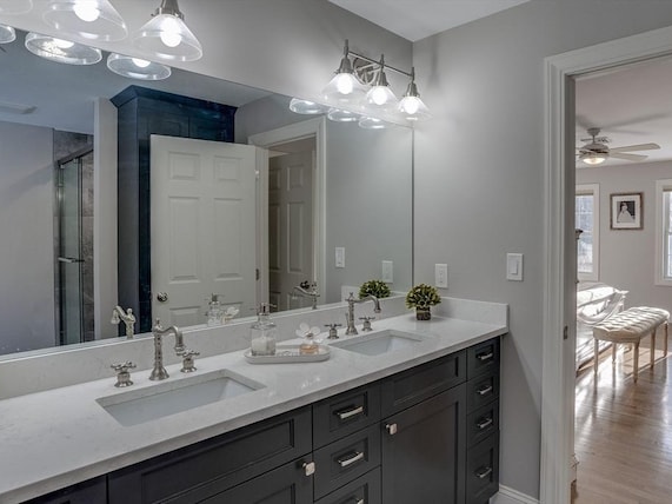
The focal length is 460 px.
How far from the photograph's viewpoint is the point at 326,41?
217 cm

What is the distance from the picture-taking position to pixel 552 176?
2.09 m

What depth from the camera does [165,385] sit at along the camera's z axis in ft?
4.63

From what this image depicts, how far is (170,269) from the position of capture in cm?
171

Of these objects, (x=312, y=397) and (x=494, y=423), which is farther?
(x=494, y=423)

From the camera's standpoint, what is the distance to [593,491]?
246cm

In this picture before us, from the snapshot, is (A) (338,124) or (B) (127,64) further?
(A) (338,124)

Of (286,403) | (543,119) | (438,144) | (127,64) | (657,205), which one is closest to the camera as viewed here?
(286,403)

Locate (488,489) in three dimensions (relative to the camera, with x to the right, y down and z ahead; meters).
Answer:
(0.73, 1.13, 2.22)

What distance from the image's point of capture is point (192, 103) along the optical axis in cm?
175

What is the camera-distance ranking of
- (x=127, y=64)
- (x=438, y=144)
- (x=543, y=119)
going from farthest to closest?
(x=438, y=144), (x=543, y=119), (x=127, y=64)

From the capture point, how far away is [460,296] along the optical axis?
2.45 meters

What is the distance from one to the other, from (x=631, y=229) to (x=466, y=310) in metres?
6.02

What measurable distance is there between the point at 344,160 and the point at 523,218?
3.06ft

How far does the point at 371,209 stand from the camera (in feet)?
8.42

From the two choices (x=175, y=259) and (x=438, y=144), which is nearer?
(x=175, y=259)

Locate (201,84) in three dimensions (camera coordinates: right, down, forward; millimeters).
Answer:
(-512, -639, 1751)

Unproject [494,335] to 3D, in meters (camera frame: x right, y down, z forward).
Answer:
(0.75, 0.39, 2.18)

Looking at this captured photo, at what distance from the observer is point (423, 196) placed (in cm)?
259

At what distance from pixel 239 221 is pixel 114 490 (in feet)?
3.77

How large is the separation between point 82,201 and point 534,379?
205cm

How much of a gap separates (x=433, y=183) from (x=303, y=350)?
1283 mm

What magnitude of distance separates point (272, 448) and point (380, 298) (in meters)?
1.37
